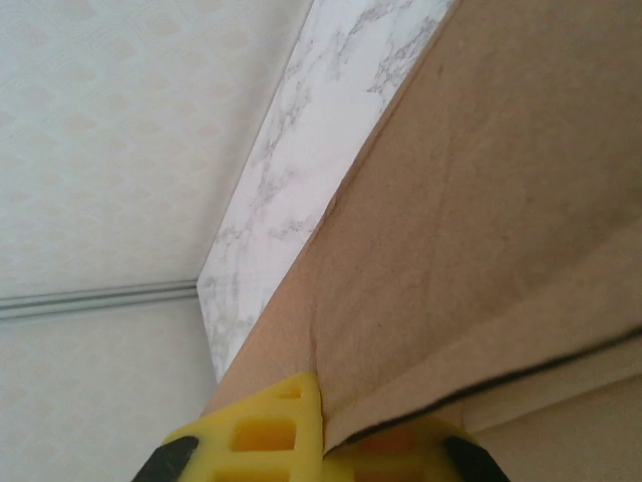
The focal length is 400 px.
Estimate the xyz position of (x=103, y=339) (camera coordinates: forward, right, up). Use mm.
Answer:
(727, -403, -177)

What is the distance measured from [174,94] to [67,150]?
0.461 ft

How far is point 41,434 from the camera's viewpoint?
2.012 feet

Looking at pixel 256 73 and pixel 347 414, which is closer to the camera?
pixel 347 414

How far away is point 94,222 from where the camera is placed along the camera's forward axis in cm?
57.5

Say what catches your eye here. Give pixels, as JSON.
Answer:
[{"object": "brown sheet", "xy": [482, 180]}]

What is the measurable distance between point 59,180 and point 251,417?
0.529 meters

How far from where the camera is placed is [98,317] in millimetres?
745

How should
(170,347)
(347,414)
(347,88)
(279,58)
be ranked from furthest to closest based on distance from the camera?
(170,347)
(279,58)
(347,88)
(347,414)

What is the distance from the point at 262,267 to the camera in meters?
0.507

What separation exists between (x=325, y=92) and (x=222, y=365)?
0.503m

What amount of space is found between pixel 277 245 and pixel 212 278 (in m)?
0.276

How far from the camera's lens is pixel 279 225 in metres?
0.457

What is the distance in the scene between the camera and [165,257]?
0.729m

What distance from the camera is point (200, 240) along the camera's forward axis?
719 millimetres

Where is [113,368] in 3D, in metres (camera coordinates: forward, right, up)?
(0.709, -0.375, -0.224)

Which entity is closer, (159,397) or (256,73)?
(256,73)

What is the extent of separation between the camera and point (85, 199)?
52.8 cm
